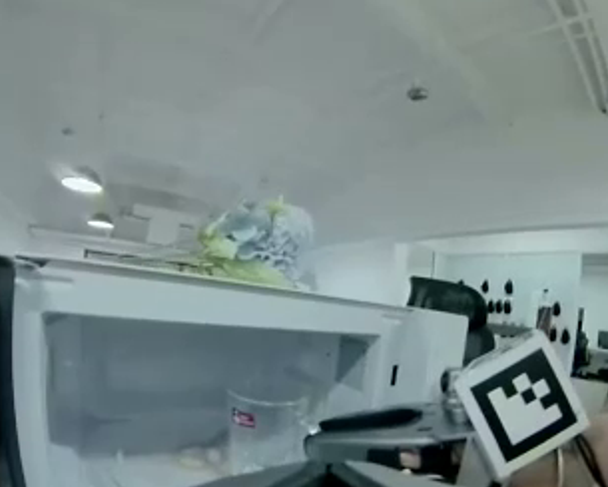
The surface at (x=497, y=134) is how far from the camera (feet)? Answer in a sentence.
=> I'd say 11.3 ft.
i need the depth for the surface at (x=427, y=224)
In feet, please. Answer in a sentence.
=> The surface at (x=427, y=224) sits about 13.4 ft away.
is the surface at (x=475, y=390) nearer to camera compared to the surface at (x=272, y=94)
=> yes
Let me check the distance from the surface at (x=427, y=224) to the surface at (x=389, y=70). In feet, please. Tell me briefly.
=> Roughly 6.8 ft.
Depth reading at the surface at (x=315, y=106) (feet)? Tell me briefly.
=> Somewhere near 12.5 ft.
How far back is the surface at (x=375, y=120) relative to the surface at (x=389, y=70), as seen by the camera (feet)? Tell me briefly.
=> About 2.8 ft further away.
